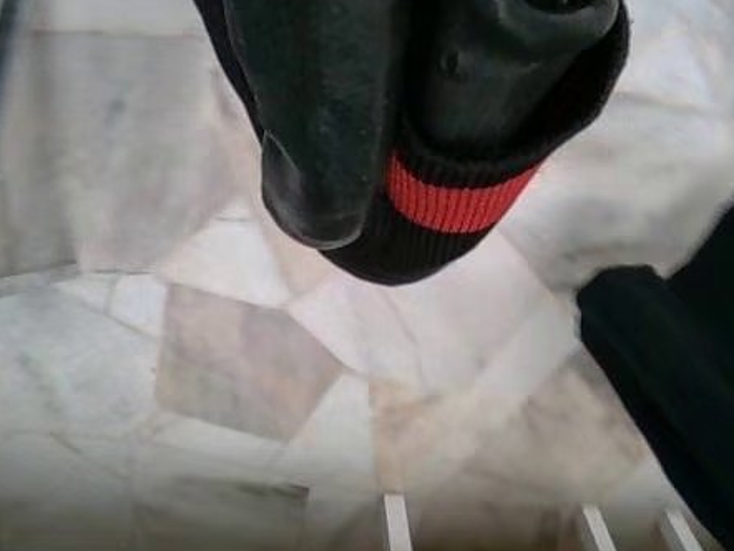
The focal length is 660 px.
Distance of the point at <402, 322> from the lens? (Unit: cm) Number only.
95.3
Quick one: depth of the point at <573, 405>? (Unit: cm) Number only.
108.2
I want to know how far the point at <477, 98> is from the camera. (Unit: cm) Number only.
6.1
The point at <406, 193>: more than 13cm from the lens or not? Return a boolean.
False
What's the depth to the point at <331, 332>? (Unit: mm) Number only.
954
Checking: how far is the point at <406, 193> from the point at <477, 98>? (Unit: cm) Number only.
1.7
